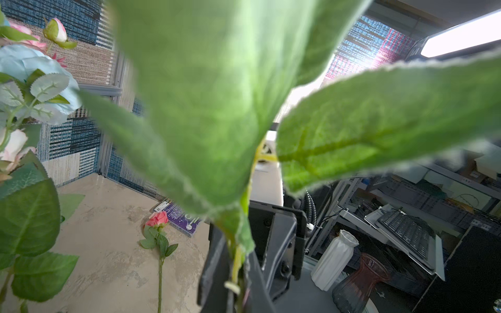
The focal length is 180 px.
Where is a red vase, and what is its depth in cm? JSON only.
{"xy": [352, 290], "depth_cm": 66.1}
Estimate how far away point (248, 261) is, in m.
0.078
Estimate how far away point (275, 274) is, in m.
0.158
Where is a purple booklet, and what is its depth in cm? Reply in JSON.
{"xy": [181, 220], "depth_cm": 73.8}
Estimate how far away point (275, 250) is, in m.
0.138
